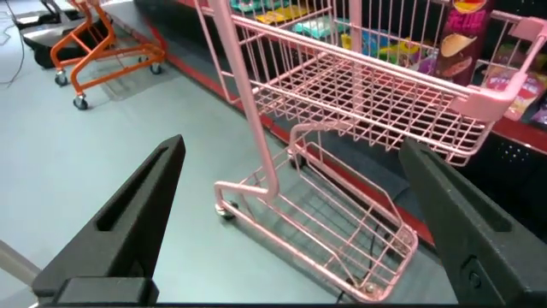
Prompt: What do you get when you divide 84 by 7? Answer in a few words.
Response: It is 12

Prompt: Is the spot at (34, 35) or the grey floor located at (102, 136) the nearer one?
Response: grey floor located at (102, 136)

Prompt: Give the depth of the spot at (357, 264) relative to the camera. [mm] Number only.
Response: 757

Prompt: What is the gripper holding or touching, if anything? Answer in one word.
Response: Nothing

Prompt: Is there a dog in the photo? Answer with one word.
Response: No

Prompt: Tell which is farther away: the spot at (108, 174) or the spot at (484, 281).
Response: spot at (108, 174)

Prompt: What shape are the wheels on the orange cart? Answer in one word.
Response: Round

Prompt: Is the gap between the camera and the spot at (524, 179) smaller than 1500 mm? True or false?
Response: true

